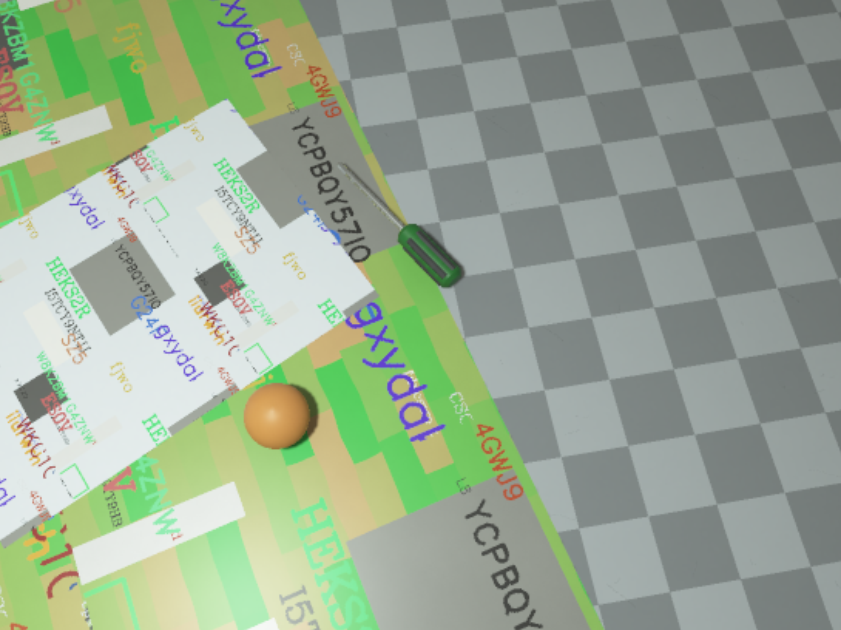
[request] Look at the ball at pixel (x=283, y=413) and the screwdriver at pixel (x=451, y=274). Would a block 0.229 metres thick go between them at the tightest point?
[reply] No.
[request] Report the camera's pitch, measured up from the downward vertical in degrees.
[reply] 20 deg.
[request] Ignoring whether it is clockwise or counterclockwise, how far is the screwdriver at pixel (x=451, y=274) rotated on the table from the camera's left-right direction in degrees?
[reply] 48 deg.
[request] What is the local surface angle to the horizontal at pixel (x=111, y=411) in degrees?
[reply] 0 deg.
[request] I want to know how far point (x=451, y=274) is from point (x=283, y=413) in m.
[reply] 0.154 metres.
